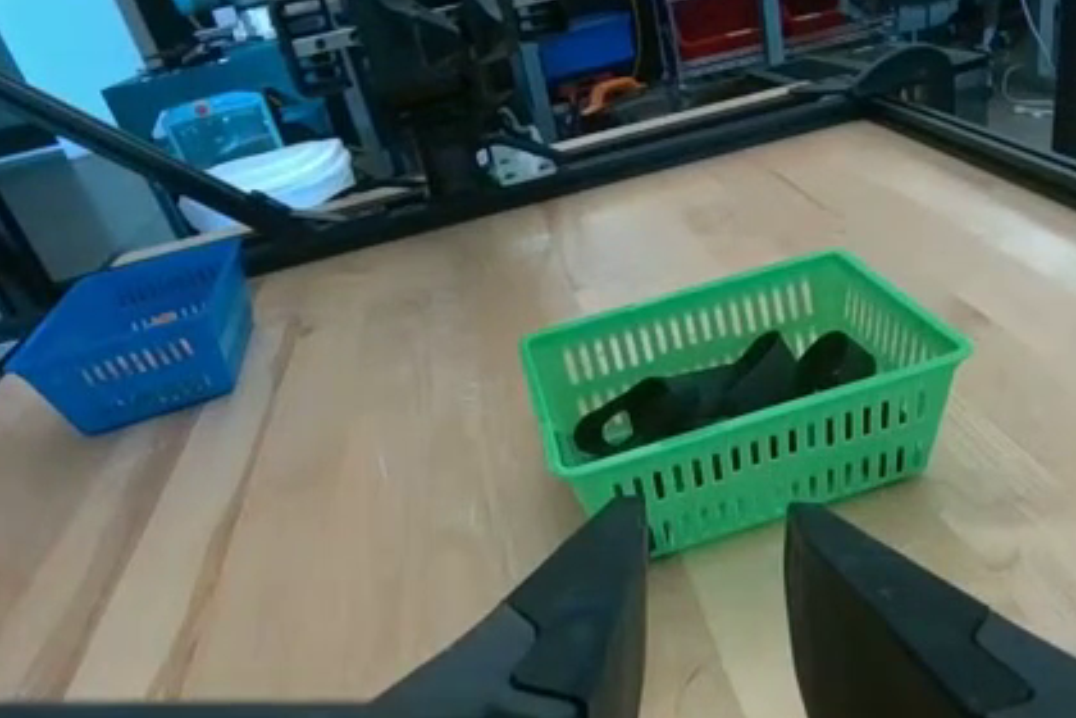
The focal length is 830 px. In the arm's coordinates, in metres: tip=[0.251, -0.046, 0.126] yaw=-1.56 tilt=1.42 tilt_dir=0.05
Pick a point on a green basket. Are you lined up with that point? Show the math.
Green basket: pixel (841, 439)
Spot straight below the gripper: below the picture
Gap right in the picture ~ 0.037 m
Gap up in the picture ~ 0.164 m
Picture right, in the arm's axes = (cos(yaw), sin(yaw)) = (cos(-1.56), sin(-1.56)) = (0.011, -1.000)
Picture up, in the arm's axes = (-sin(yaw), cos(yaw)) = (1.000, 0.011)
Move = gap right * picture right + gap up * picture up = 0.037 * (0.011, -1.000) + 0.164 * (1.000, 0.011) = (0.164, -0.035) m
Target = tip + move = (0.251, -0.046) + (0.164, -0.035) = (0.415, -0.081) m
Distance to move = sqrt(0.164**2 + (-0.035)**2) = 0.168 m
Lined up (within 0.02 m)? 0.168 >= 0.02, so no
